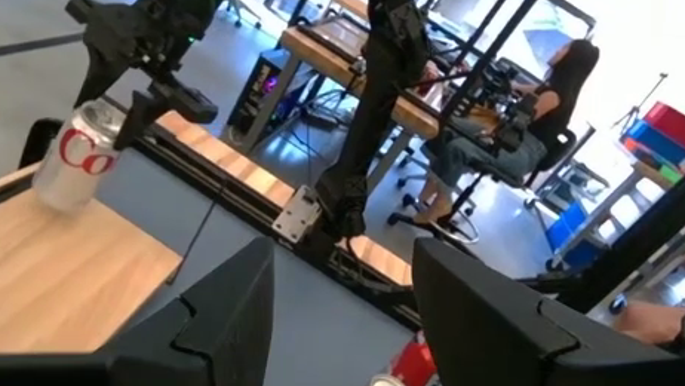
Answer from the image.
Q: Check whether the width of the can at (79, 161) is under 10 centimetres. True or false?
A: True
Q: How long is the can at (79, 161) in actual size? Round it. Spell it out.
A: Thirteen centimetres
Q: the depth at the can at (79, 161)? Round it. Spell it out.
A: Fifty-one centimetres
